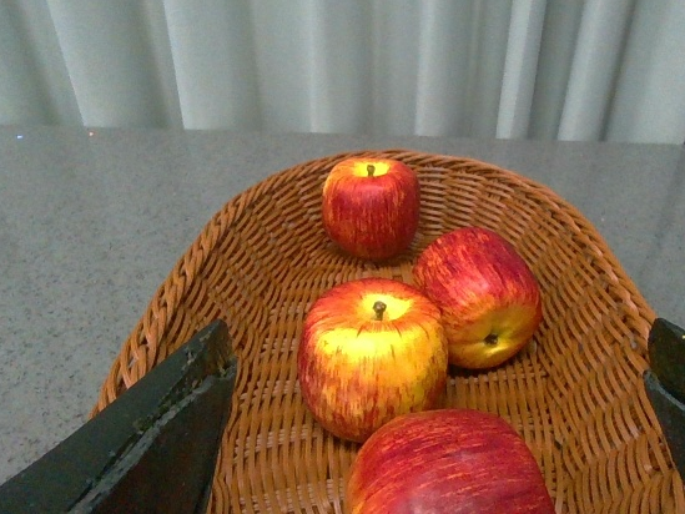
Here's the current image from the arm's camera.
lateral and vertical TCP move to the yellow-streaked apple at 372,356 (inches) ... left by 0.6; down by 3.2
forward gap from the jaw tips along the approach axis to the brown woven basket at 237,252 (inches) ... 7.1
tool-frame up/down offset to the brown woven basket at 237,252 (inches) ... down by 4.0
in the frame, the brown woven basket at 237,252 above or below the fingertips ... above
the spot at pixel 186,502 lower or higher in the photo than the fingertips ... lower
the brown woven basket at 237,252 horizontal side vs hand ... left
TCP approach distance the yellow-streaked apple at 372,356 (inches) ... 2.9
